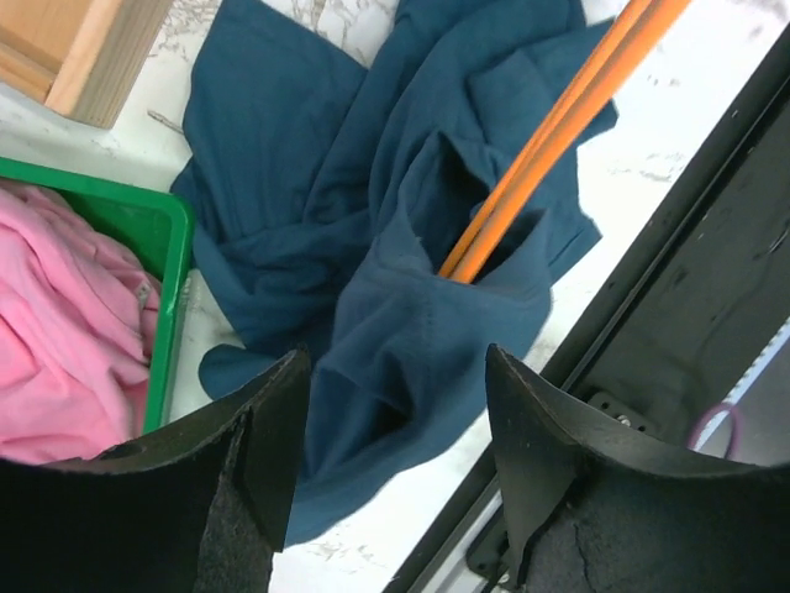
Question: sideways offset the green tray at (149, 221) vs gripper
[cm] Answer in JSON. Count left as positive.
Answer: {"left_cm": 18.9}

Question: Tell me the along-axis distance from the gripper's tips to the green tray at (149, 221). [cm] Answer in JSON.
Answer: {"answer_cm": 19.6}

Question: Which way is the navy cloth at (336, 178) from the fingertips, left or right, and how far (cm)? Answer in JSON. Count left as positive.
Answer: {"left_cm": 4.4}

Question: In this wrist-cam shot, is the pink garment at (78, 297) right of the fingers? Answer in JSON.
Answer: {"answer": false}

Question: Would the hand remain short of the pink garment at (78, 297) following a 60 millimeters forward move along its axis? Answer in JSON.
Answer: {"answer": true}

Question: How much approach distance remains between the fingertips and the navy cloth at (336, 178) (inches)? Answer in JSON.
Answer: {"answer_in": 8.0}

